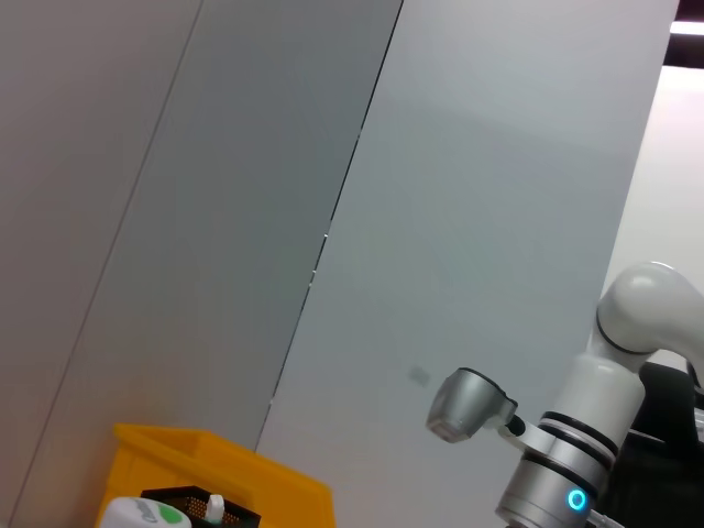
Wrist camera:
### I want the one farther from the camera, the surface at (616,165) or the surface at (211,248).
the surface at (616,165)

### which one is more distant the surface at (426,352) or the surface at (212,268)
the surface at (426,352)

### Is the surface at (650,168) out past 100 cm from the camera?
yes

